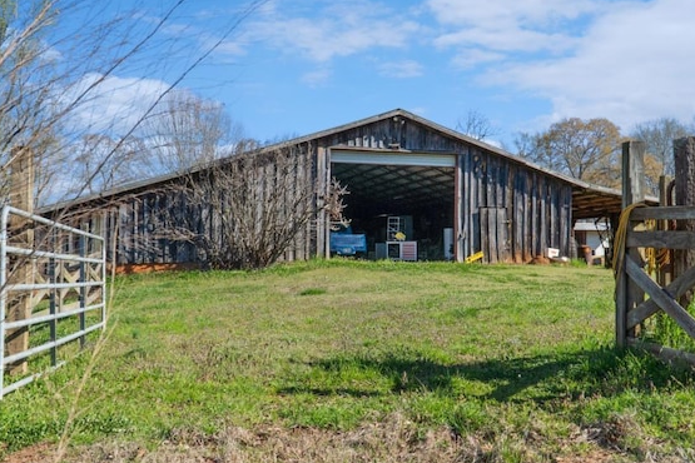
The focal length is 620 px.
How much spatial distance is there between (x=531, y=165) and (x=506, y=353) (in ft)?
54.3

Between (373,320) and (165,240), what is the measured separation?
12676 millimetres

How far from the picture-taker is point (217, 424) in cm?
426

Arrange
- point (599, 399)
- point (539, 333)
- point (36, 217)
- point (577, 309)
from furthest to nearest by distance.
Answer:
point (577, 309)
point (539, 333)
point (599, 399)
point (36, 217)

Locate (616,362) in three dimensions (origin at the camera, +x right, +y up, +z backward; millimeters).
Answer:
(2388, -1160, -5447)

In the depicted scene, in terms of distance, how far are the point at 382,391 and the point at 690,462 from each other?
2.42 m

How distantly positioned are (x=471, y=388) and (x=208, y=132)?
21.8 meters

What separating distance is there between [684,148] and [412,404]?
3482 millimetres

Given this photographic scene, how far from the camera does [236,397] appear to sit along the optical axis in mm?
5110

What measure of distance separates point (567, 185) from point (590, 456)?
20.1m

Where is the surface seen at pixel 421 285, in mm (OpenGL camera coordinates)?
(1658, -1221, -13806)

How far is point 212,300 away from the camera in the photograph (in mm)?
11872

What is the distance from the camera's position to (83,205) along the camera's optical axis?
330cm

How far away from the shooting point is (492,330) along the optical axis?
295 inches

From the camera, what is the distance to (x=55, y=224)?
8.29 feet

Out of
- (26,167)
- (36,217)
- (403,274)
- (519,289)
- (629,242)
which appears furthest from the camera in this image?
(403,274)

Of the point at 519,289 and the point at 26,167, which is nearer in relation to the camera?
the point at 26,167

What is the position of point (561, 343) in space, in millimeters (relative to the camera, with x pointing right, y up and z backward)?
(2319, -1213, -6656)

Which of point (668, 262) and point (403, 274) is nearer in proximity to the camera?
point (668, 262)

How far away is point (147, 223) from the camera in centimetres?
1926

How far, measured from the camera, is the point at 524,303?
939 cm

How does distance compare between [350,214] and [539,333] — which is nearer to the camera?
[539,333]

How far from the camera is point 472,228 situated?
2152cm
